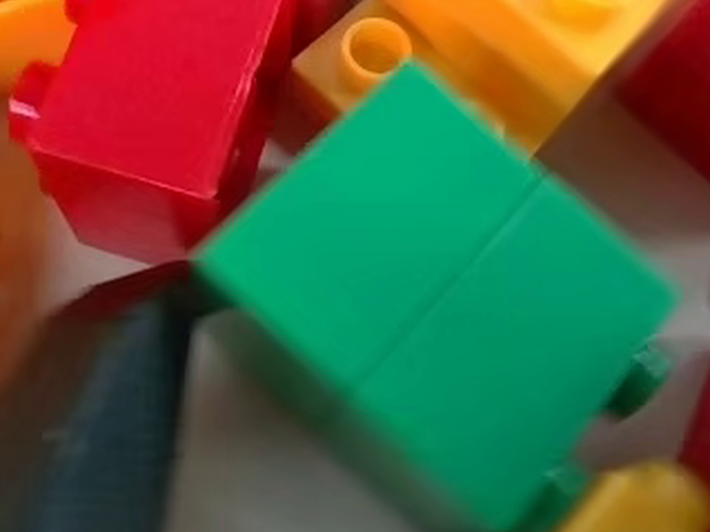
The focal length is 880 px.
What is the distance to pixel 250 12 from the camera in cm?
9.6

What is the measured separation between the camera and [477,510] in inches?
3.20

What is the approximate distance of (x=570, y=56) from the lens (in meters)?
0.099

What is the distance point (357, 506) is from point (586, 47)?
59mm

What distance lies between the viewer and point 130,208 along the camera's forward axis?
97 mm

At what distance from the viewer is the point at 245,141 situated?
0.100m

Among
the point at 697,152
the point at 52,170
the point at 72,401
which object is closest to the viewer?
the point at 72,401

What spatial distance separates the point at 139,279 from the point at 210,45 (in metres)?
0.027

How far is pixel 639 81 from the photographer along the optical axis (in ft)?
0.393

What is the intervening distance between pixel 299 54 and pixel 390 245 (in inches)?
1.45

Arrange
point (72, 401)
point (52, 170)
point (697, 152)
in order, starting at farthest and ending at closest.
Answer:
point (697, 152) > point (52, 170) > point (72, 401)

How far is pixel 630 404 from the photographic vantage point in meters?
0.092

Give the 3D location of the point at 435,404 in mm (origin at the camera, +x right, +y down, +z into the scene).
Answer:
(8, 13, 83)

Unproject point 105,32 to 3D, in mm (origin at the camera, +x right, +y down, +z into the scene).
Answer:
(-27, -25, 94)

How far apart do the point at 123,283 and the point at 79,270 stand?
2.6 centimetres

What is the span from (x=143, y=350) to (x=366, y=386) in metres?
0.021

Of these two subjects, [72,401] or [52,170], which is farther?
[52,170]

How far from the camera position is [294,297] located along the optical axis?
85 millimetres

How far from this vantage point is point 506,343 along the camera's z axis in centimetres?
8.6

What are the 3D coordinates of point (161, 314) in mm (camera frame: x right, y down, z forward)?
(-18, 4, 82)

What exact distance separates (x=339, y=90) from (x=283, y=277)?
0.032m

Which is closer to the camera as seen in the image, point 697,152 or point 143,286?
point 143,286
